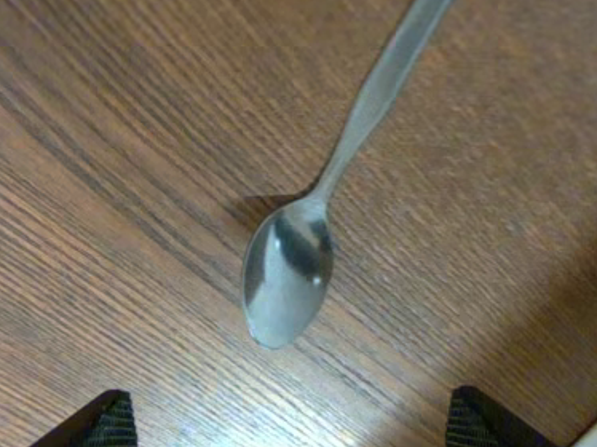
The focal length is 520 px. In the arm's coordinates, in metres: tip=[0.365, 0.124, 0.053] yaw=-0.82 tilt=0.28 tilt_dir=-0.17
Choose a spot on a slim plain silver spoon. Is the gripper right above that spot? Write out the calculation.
Slim plain silver spoon: pixel (288, 257)
Where the gripper would land: (251, 305)
Gap right in the picture ≈ 0.009 m
Gap up in the picture ≈ 0.013 m
Picture right, in the arm's axes = (cos(yaw), sin(yaw)) = (cos(-0.82), sin(-0.82)) = (0.682, -0.731)
Picture up, in the arm's axes = (-sin(yaw), cos(yaw)) = (0.731, 0.682)
Move = gap right · picture right + gap up · picture up = 0.009 · (0.682, -0.731) + 0.013 · (0.731, 0.682) = (0.016, 0.002) m
Target = tip + move = (0.365, 0.124) + (0.016, 0.002) = (0.381, 0.126) m
Distance to move = √(0.016² + 0.002²) = 0.016 m
Lined up (within 0.02 m)? 0.016 < 0.02, so yes
